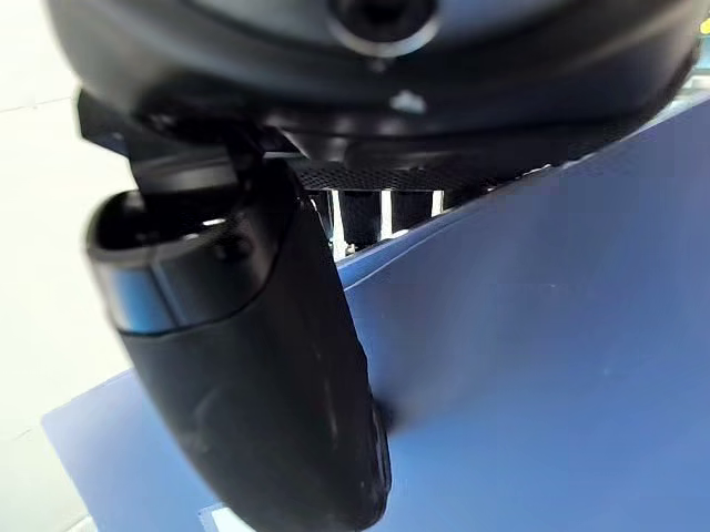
Q1. What's the z-distance of the point at [330, 422] from the camera in mm?
A1. The point at [330, 422] has a depth from the camera of 71mm.

Q2. Can you measure the point at [666, 283] to the point at [645, 504] in mm?
A2. The point at [645, 504] lies at a distance from the point at [666, 283] of about 75mm.

Q3. Distance from camera: which is greater, the point at [265, 365] or the point at [645, 504]?
A3. Looking at the point at [265, 365] and the point at [645, 504], the one further back is the point at [645, 504].

Q4. What's the depth to the point at [229, 45] in mm?
A4. By my estimate, the point at [229, 45] is 40mm from the camera.

Q5. Estimate the distance between the camera and the point at [649, 306]. [mm]
A5. Seen from the camera, the point at [649, 306] lies at a depth of 96mm.

Q6. Tell me the distance from the camera to the point at [666, 283]. [mm]
A6. The estimated depth of the point at [666, 283] from the camera is 95mm.

Q7. From where this photo was taken, how far away is the point at [500, 299] in mm?
A7. The camera is separated from the point at [500, 299] by 98mm.

